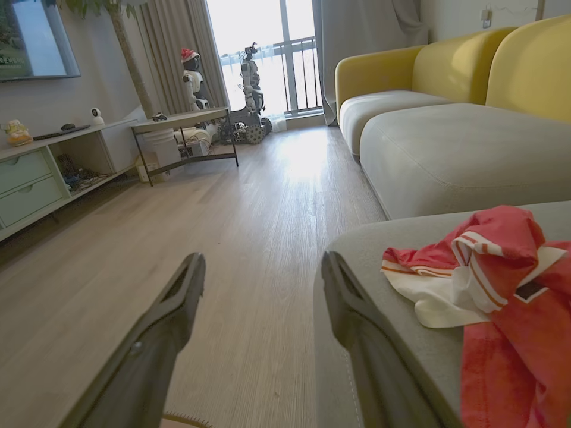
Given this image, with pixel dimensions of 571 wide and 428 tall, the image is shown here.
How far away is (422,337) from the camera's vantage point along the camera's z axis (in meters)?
0.279

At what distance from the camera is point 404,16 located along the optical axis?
9.958 ft

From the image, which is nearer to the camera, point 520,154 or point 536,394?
point 536,394

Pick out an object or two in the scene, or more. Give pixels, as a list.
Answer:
- window (280,63)
- side table (192,116)

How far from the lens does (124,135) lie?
2187 millimetres

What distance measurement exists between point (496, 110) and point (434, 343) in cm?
123.2

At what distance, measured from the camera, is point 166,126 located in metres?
2.078

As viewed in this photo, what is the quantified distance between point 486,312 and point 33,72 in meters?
2.619

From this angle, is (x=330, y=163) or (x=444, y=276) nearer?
(x=444, y=276)

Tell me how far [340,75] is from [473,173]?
7.761 feet

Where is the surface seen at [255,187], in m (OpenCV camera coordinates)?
(-0.192, -0.164, 1.850)

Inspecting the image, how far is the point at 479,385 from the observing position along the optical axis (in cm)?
21.8

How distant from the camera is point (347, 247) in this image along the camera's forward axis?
0.464 meters

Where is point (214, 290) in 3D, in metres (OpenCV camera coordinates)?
(-0.234, 0.253, 0.952)

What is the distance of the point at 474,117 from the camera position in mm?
1083

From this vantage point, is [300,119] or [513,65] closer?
[513,65]

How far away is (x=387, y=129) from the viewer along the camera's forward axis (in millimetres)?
1233

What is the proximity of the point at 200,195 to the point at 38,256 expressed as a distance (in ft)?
3.018
